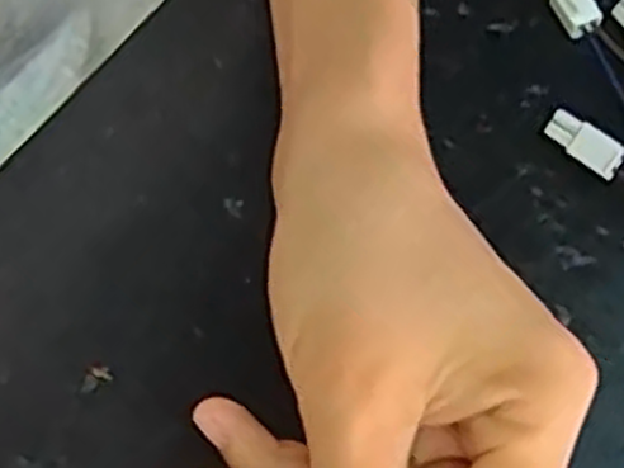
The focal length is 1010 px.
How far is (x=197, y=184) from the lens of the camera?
308mm

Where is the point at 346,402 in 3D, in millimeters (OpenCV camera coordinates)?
(8, 35, 206)

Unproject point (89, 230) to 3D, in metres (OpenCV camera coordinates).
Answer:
(-0.063, 0.000, 0.304)

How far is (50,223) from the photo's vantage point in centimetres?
30.6

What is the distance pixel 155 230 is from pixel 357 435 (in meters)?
0.119

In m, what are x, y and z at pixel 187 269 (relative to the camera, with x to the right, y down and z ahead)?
(-0.035, 0.011, 0.296)

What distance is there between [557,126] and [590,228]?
0.108ft

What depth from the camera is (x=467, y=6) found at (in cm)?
33.3

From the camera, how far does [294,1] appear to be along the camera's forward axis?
28.7 cm

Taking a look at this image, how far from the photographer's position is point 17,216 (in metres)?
0.307

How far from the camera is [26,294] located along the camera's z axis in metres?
0.296

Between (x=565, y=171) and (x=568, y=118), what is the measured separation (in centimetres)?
1.6

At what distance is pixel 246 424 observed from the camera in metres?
0.233

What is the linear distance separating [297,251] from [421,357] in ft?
0.127

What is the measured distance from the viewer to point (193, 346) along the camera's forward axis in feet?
0.934

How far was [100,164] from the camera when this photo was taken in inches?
12.27
